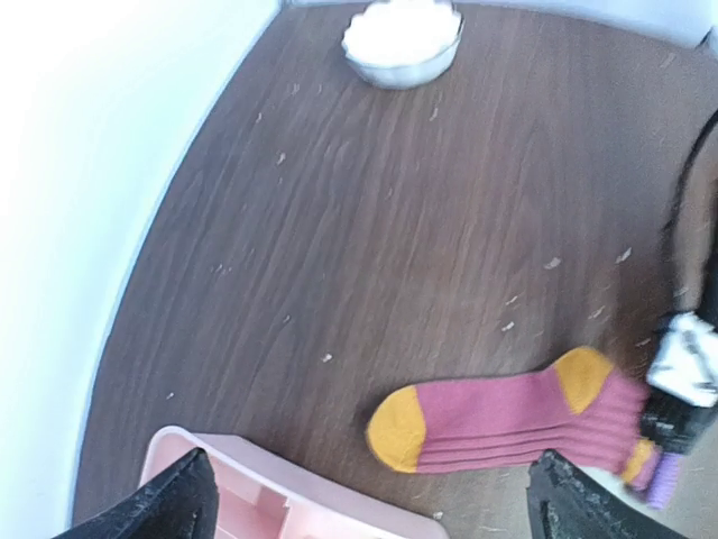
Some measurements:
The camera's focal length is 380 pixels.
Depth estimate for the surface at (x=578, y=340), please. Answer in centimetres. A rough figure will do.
Roughly 27 centimetres from the viewpoint.
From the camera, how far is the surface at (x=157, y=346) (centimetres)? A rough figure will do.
Depth: 37 centimetres.
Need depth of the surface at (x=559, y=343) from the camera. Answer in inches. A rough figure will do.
Looks like 11 inches.
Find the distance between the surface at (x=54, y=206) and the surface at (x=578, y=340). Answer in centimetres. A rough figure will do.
Close to 54 centimetres.
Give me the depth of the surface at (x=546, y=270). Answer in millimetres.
About 295 millimetres.
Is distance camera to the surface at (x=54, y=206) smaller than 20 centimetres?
No
